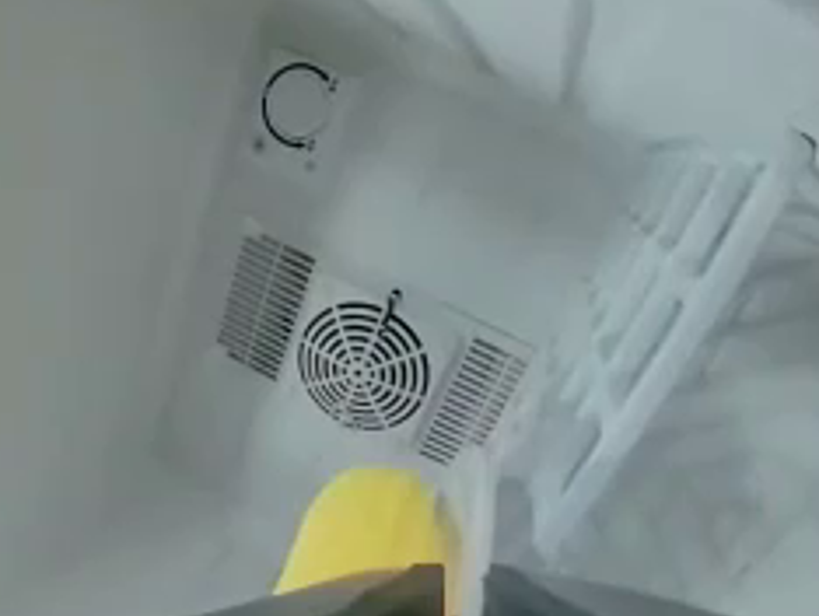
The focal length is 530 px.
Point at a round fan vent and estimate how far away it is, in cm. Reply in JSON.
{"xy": [362, 365], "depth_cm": 30.0}
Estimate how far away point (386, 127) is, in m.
0.270
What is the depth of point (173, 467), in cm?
36.3
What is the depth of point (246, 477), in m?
0.354
